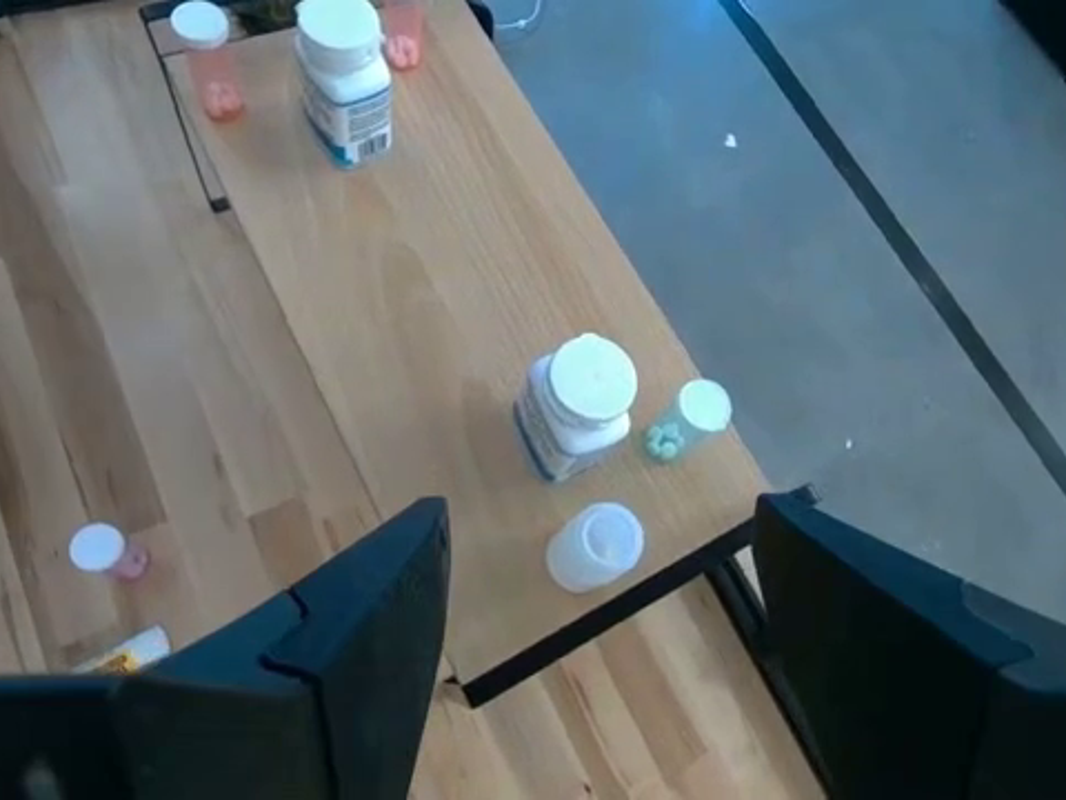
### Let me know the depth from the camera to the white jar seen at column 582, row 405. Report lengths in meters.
0.305 m

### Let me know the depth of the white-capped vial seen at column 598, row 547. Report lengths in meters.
0.307 m

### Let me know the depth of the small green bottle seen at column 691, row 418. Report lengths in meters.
0.341 m

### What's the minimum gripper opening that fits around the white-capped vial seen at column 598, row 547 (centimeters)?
3.1 cm

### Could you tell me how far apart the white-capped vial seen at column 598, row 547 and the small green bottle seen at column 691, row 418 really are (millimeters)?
79 mm

